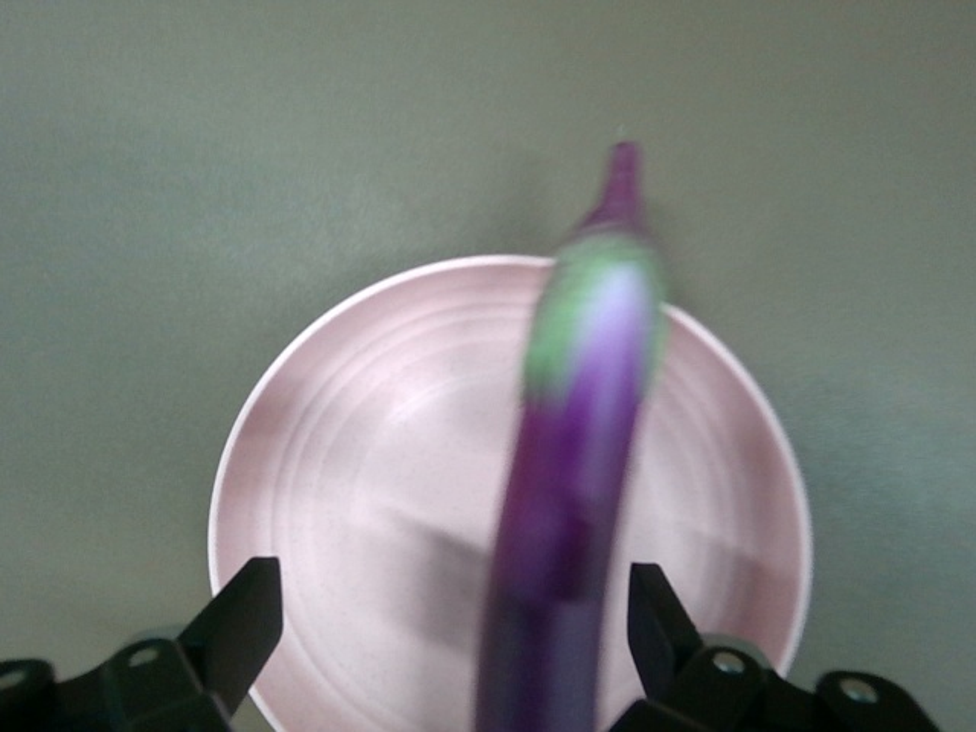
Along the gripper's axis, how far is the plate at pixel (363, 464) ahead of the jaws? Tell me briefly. 5.1 centimetres in the pointing direction.
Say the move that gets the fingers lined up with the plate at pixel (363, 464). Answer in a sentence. Shift 3.6 centimetres to the left and 2.5 centimetres up.
